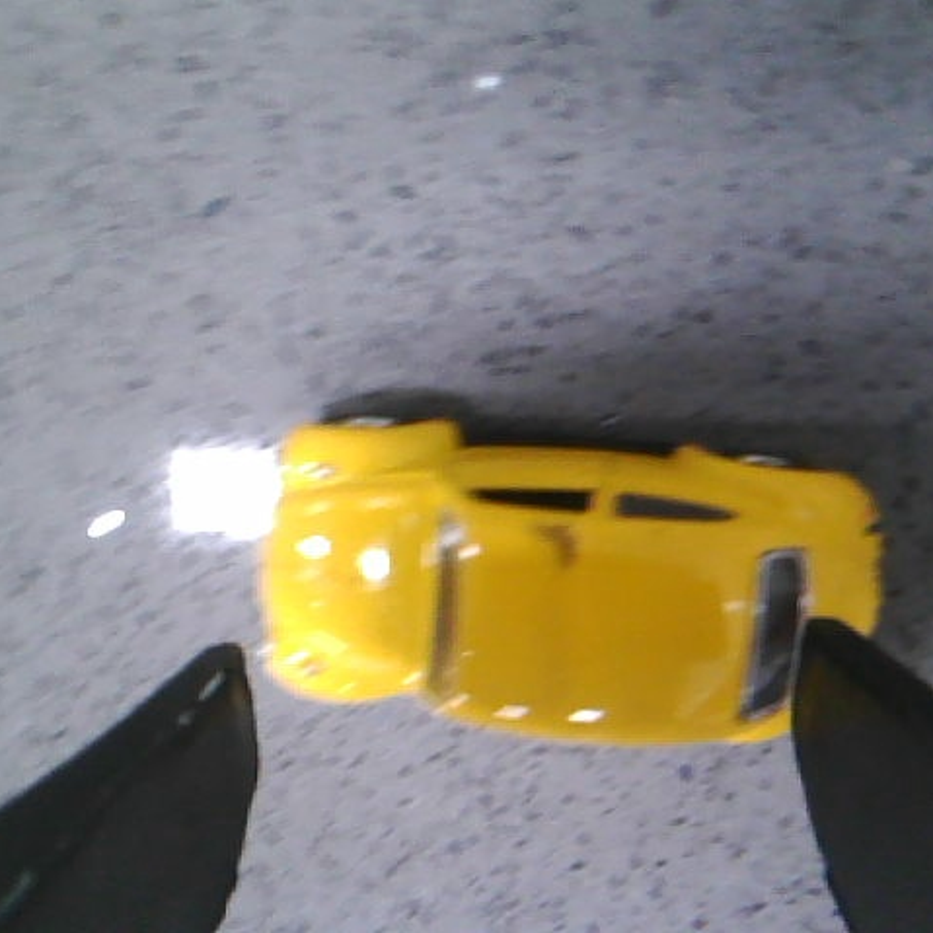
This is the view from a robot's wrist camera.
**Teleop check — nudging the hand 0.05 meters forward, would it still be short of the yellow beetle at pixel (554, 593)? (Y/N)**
N

